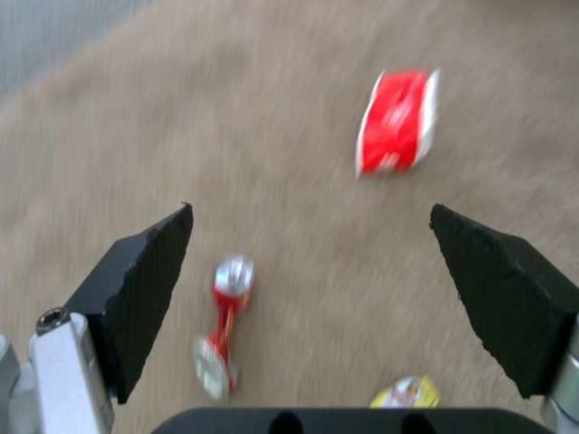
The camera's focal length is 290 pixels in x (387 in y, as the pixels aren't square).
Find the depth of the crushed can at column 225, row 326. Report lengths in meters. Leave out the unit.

0.341

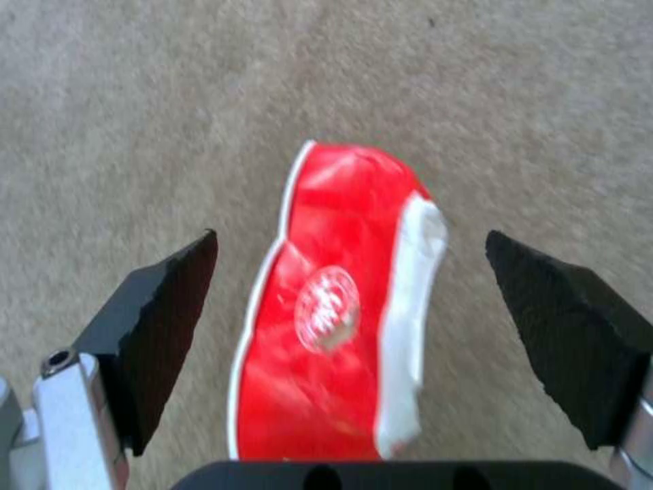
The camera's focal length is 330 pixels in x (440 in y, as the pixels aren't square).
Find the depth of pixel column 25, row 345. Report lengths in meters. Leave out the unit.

0.223

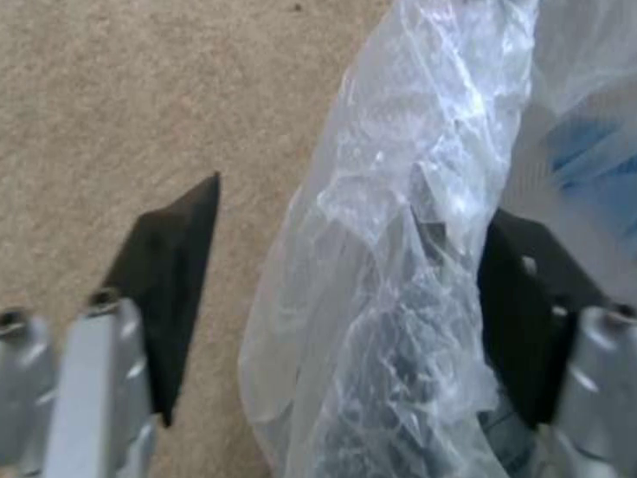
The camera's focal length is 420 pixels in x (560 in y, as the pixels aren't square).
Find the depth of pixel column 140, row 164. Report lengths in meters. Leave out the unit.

0.299

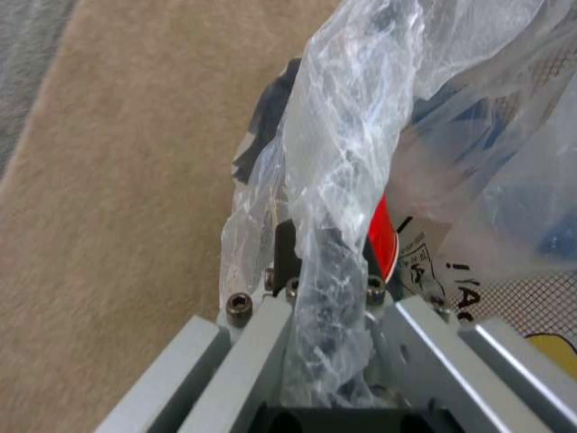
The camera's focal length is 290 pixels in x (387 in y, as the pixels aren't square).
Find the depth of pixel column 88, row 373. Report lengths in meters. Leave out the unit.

0.329

